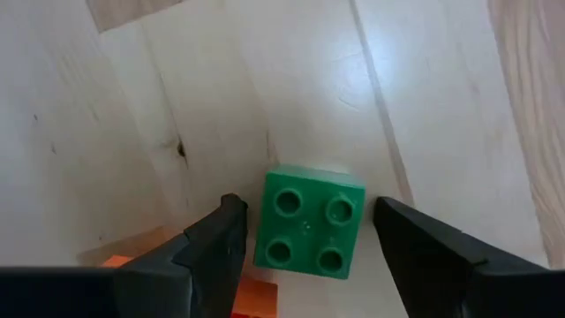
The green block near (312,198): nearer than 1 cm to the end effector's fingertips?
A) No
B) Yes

A

